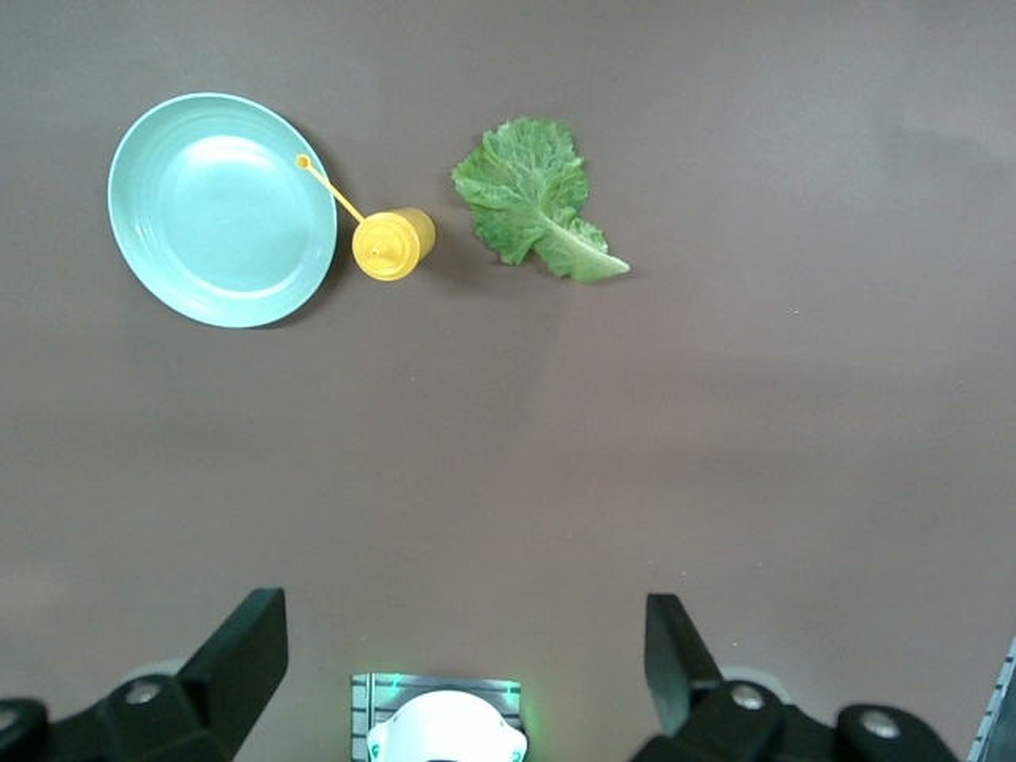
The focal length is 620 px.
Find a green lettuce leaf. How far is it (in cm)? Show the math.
Position in the image: (534, 200)
Endpoints: (498, 126), (563, 277)
Span in pixels = √((563 - 498)² + (277 - 126)²) = 164 px
Physical span ≈ 14.2 cm
Distance from the camera = focal length × physical span / span in pixels = 620 × 14.2 / 164 = 53.7 cm
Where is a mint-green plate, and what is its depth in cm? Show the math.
Position in the image: (223, 207)
Endpoints: (146, 287), (299, 133)
Span in pixels = √((299 - 146)² + (287 - 133)²) = 217 px
Physical span ≈ 19.8 cm
Distance from the camera = focal length × physical span / span in pixels = 620 × 19.8 / 217 = 56.6 cm
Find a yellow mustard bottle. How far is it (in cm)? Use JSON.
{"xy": [389, 245], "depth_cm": 42.3}
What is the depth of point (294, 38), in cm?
52.0
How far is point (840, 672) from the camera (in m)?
0.72
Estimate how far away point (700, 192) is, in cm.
56.3
